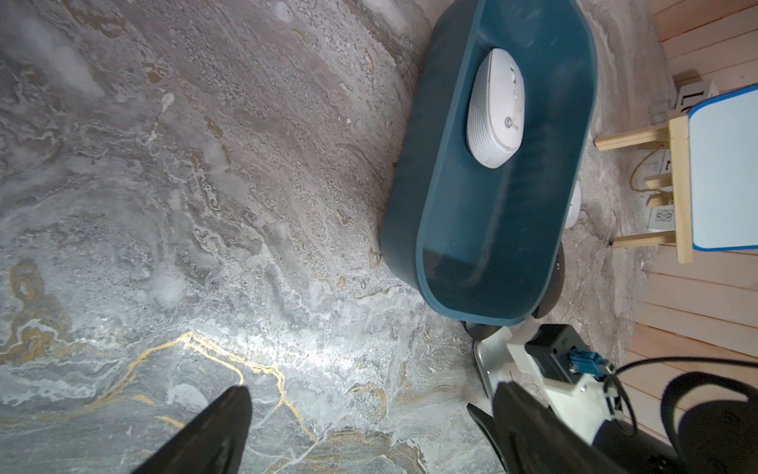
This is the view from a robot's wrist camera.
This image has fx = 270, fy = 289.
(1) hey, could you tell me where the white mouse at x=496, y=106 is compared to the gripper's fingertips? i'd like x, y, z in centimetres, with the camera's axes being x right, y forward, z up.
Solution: (10.3, 12.5, 15.7)
